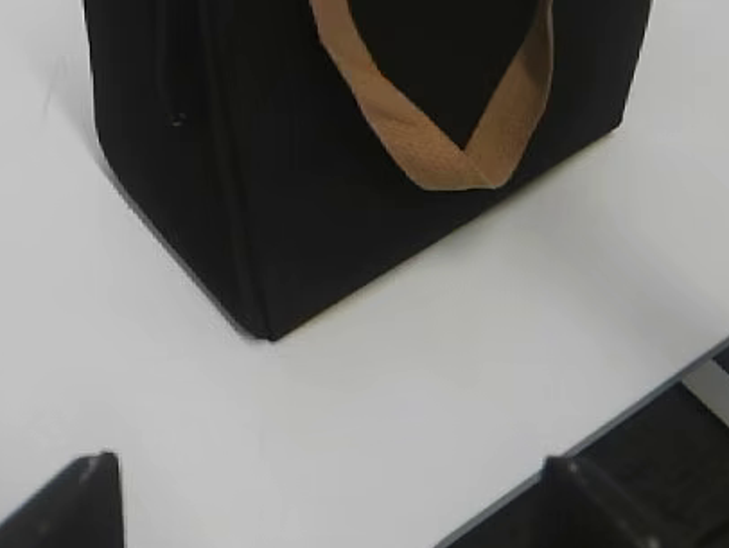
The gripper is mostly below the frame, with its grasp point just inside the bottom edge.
The arm's lateral step to align the jaws with the black bag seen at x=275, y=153 is 0.02m to the left.
